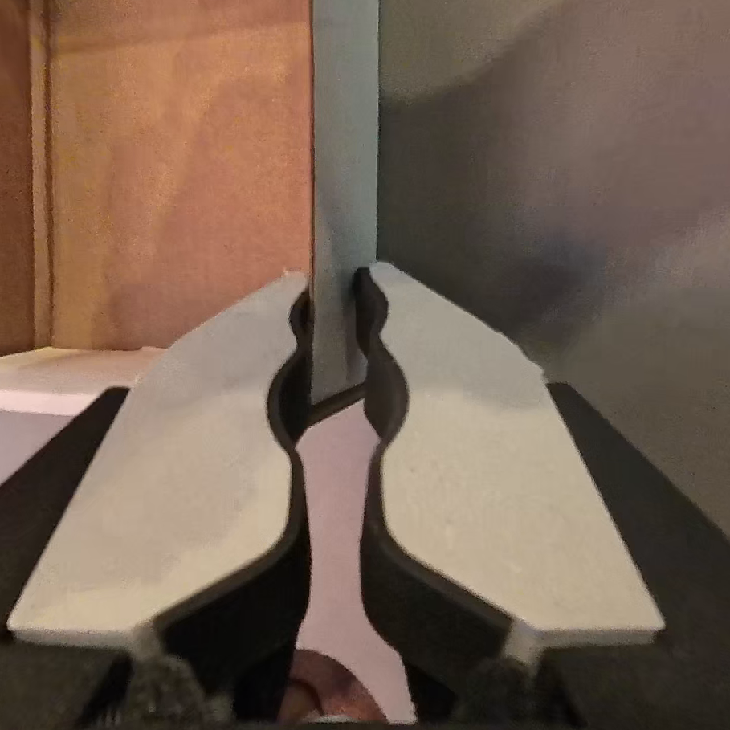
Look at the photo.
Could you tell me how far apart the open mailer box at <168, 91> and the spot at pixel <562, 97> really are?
10.4 cm
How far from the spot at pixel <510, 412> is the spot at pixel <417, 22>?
11.1 cm
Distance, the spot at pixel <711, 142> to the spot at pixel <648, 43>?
2.5 cm
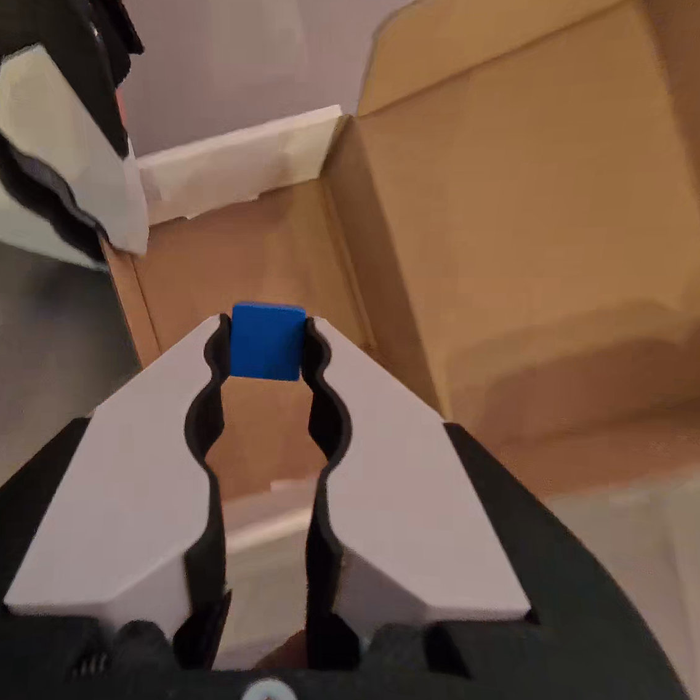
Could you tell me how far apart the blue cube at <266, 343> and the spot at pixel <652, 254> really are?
14.3 cm
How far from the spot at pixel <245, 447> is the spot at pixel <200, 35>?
20.9 cm
